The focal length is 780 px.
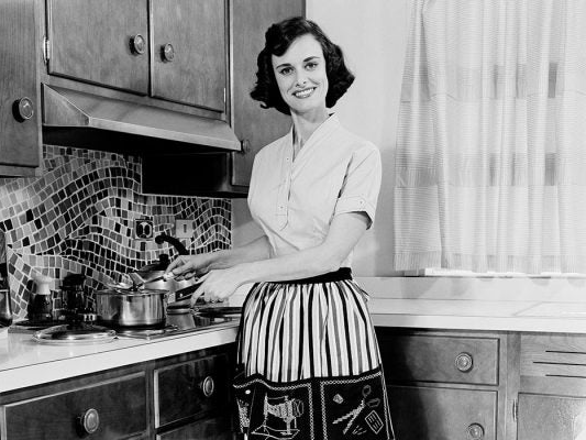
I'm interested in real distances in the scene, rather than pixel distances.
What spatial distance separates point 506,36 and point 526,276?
0.89 metres

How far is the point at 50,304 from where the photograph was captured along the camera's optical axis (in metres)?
2.26

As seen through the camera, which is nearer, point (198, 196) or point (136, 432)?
point (136, 432)

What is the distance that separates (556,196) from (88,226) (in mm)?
1631

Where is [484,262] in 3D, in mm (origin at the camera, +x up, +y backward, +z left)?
(-154, -2843, -695)

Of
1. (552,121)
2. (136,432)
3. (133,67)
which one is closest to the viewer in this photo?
(136,432)

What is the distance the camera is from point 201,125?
8.22 feet

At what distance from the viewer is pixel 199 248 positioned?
3.10m

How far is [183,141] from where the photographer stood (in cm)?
232

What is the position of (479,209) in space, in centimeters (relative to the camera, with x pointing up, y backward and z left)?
(4, -286, -68)

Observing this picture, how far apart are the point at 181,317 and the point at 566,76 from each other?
1.57 meters

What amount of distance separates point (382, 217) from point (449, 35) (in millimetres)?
747

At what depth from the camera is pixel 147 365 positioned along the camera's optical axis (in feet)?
6.23

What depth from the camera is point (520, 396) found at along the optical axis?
2345 mm

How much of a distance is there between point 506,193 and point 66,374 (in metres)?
1.77

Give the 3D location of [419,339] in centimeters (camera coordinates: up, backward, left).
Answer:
(-37, -246, -40)

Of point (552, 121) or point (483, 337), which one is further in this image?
point (552, 121)

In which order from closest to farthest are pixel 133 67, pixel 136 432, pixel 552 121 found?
1. pixel 136 432
2. pixel 133 67
3. pixel 552 121

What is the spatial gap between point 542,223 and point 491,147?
0.33 meters

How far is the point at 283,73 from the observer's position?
2.22 metres

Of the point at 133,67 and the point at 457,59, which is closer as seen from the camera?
the point at 133,67

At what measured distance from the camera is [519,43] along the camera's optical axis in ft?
9.33

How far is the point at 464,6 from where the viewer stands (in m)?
2.88
